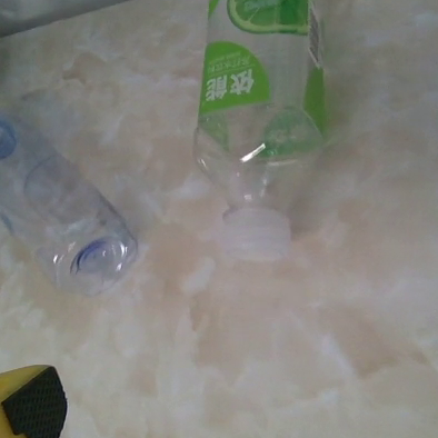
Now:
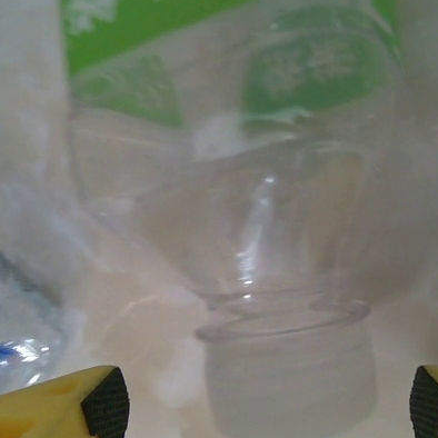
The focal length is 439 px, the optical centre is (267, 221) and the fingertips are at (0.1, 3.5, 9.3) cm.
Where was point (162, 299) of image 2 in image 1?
[196, 237]
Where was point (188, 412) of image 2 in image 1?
[197, 297]
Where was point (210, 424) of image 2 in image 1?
[208, 300]
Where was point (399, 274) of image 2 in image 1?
[312, 226]
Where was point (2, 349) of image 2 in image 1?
[107, 243]
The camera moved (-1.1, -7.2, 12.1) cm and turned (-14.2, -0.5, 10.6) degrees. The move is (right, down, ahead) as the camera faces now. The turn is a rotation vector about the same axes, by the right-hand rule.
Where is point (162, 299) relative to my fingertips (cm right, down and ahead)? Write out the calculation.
In image 1: (196, 237)
Lens distortion: small
With the camera's turn undone = (196, 237) rotated by (14.2, 0.5, -10.6) degrees = (193, 140)
Disparity in y = 140 - 299 = -159 px
Pixels from centre = 140 - 221 = -81 px
Depth = (focal length * move down - pixels from centre * move ahead) / disparity = (439 * (-7.2) - (-81) * 12.1) / (-159) = (-3160.8 - (-980.1)) / (-159) = -2180.7 / (-159) = 13.7 cm
Right of the camera = (x - centre x) * depth / focal length = (162 - 267) * 13.7 / 439 = -3.3 cm
Down from the camera = (y - centre y) * depth / focal length = (299 - 221) * 13.7 / 439 = 2.4 cm
Offset = (right, down, depth) - fingertips = (-3.3, 2.4, 13.7) - (0.1, 3.5, 9.3) = (-3.4, -1.1, 4.4) cm
Would closing now pinch that exact spot? no
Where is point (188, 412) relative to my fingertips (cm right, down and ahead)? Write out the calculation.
In image 1: (197, 297)
Lens distortion: small
With the camera's turn undone = (197, 297) rotated by (14.2, 0.5, -10.6) degrees = (207, 199)
Disparity in y = 199 - 412 = -213 px
Pixels from centre = 199 - 221 = -22 px
Depth = (focal length * move down - pixels from centre * move ahead) / disparity = (439 * (-7.2) - (-22) * 12.1) / (-213) = (-3160.8 - (-266.2)) / (-213) = -2894.6 / (-213) = 13.6 cm
Right of the camera = (x - centre x) * depth / focal length = (188 - 267) * 13.6 / 439 = -2.4 cm
Down from the camera = (y - centre y) * depth / focal length = (412 - 221) * 13.6 / 439 = 5.9 cm
Offset = (right, down, depth) - fingertips = (-2.4, 5.9, 13.6) - (0.1, 3.5, 9.3) = (-2.5, 2.4, 4.3) cm
Would closing now pinch that exact spot? no
